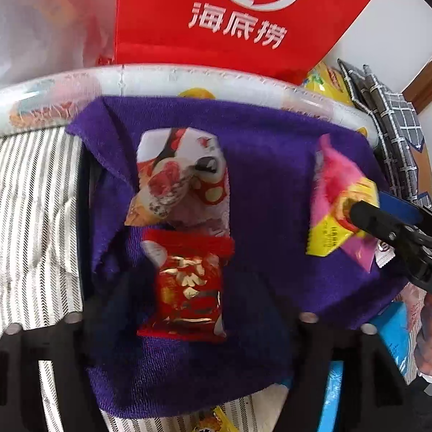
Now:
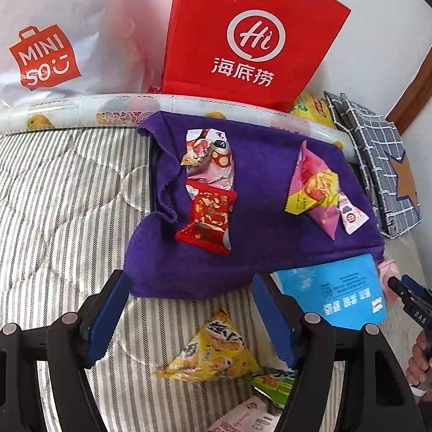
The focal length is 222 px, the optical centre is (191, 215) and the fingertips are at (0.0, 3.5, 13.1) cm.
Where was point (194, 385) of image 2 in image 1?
out of view
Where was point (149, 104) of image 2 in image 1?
[83, 87]
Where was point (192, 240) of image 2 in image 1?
[165, 335]
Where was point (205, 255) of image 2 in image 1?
[188, 351]
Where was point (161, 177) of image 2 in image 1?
[102, 226]
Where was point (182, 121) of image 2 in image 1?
[140, 109]
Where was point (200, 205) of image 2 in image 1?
[172, 288]
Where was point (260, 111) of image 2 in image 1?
[267, 84]
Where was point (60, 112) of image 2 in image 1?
out of view
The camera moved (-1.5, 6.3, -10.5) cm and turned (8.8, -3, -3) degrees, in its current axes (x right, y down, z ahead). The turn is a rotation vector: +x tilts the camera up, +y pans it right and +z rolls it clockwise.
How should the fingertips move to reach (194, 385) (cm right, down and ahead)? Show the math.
In image 1: out of view, so can't triangulate
Estimated depth ~ 15.5 cm
Right of the camera ~ 0.3 cm
Down from the camera ~ 15.1 cm
Offset = (right, down, depth) - fingertips = (0.3, 15.1, 15.5) - (0.0, 3.5, 13.1) = (0.3, 11.6, 2.4) cm
If I closed now, would that point be between the fingertips? no
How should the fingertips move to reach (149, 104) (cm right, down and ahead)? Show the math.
In image 1: (83, 87)
Lens distortion: too large to triangulate
Estimated depth ~ 25.5 cm
Right of the camera ~ -5.4 cm
Down from the camera ~ -14.2 cm
Offset = (right, down, depth) - fingertips = (-5.4, -14.2, 25.5) - (0.0, 3.5, 13.1) = (-5.4, -17.7, 12.4) cm
If I closed now, would that point be between the fingertips? no
